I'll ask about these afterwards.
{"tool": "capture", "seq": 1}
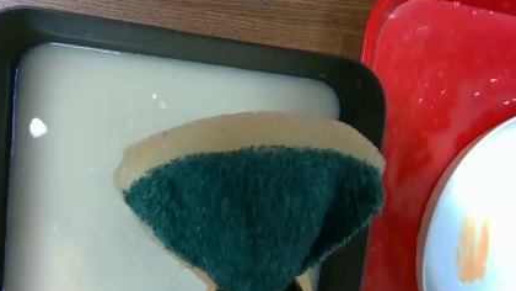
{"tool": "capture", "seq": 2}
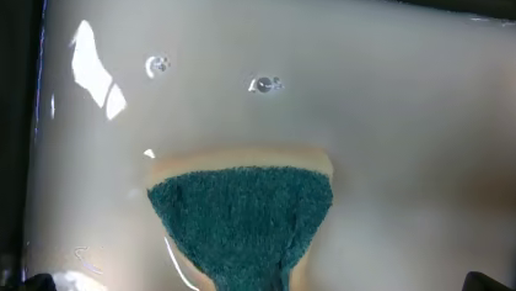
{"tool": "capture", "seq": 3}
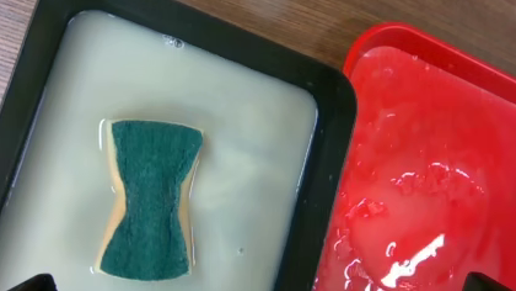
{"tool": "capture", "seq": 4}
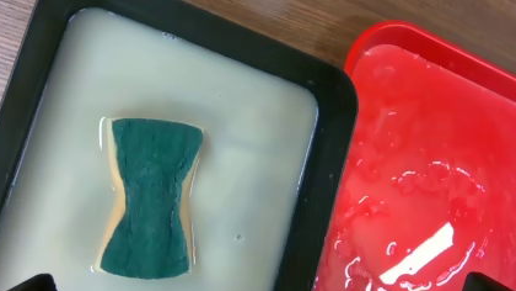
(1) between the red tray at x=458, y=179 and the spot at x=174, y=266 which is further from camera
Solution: the red tray at x=458, y=179
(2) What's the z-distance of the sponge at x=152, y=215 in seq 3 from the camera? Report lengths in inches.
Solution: 8.6 inches
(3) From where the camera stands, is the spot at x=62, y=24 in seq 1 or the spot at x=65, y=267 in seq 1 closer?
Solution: the spot at x=62, y=24 in seq 1
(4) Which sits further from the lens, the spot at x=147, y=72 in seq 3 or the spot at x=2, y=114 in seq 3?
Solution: the spot at x=147, y=72 in seq 3
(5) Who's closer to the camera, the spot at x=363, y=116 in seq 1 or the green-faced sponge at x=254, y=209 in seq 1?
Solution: the green-faced sponge at x=254, y=209 in seq 1
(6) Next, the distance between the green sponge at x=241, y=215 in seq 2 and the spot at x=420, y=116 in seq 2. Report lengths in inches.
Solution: 2.7 inches
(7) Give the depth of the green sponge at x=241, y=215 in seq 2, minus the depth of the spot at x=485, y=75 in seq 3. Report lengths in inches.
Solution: -8.6 inches
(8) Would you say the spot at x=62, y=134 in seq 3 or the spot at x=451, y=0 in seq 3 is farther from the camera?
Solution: the spot at x=451, y=0 in seq 3
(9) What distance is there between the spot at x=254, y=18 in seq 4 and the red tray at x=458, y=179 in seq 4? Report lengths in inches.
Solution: 8.2 inches
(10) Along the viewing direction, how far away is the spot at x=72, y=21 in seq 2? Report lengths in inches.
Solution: 4.9 inches
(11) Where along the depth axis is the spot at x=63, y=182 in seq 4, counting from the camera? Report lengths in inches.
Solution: 9.1 inches
